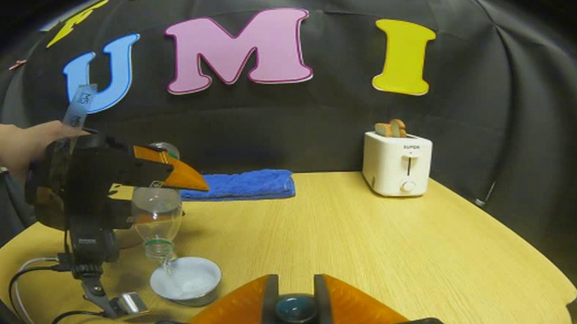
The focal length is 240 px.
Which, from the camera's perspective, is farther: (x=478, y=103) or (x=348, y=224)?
(x=478, y=103)

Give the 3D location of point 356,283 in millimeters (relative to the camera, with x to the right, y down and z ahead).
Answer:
(85, 170, 248)

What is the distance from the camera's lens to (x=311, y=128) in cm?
66.4

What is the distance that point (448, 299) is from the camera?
0.183m

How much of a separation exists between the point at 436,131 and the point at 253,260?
66.3 cm

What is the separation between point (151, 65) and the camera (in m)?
0.559

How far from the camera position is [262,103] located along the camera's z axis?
63.2cm

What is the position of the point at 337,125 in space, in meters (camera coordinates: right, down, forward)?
(0.140, -0.123, 0.660)

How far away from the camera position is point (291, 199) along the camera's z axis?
555 mm

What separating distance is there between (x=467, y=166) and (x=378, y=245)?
592 mm

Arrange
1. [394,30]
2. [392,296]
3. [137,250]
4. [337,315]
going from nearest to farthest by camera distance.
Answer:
1. [337,315]
2. [392,296]
3. [137,250]
4. [394,30]

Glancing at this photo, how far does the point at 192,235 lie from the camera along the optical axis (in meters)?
0.398

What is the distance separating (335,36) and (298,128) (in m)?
0.325

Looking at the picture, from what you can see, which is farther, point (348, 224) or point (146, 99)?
point (146, 99)

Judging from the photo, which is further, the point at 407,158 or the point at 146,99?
the point at 146,99

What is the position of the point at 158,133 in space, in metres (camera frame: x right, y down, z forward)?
(-0.404, -0.114, 0.650)

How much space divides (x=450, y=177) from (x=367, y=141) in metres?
0.354

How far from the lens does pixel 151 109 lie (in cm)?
61.2

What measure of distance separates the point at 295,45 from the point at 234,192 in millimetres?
468

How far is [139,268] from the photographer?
0.920 ft

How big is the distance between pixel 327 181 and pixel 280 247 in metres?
0.344

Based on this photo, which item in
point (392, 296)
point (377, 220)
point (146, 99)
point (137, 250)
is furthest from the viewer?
point (146, 99)

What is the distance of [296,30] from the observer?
0.546 m
